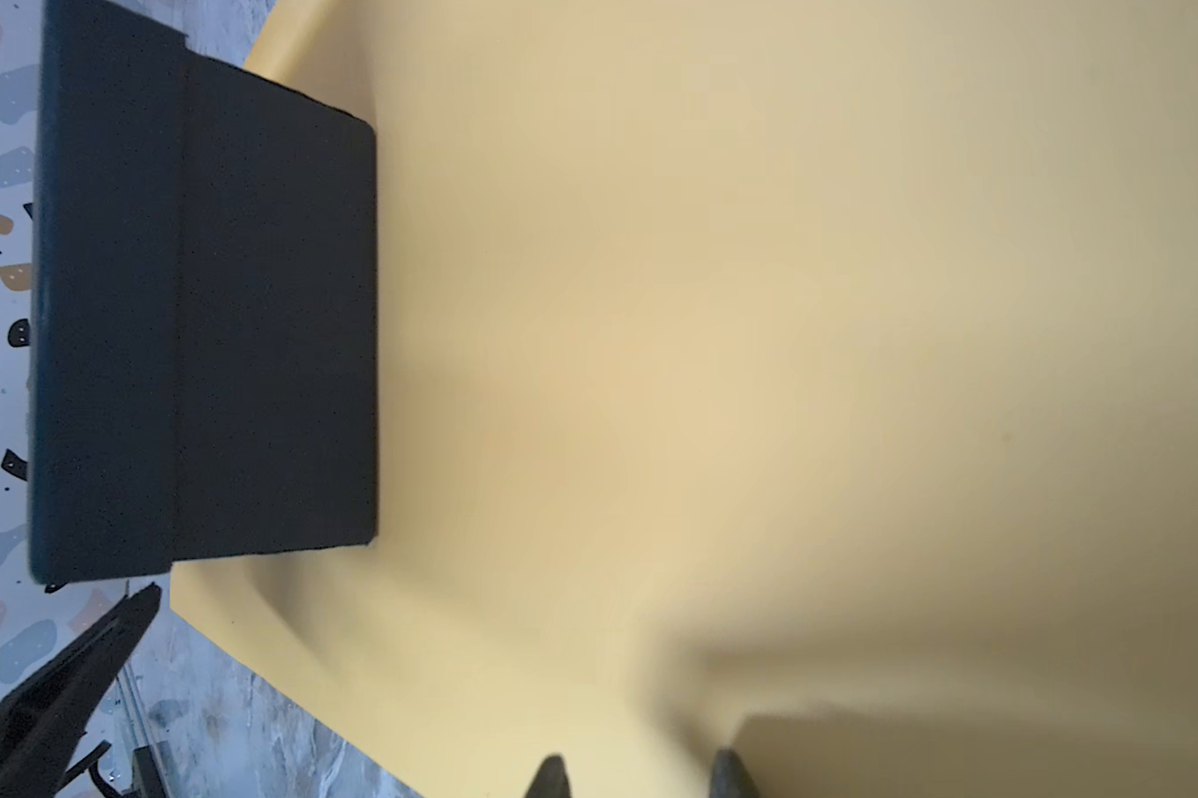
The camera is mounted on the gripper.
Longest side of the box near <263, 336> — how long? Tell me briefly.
Roughly 12.0cm at its longest.

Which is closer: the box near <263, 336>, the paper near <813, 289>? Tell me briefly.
the paper

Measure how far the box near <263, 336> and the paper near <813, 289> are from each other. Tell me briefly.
~14.7cm

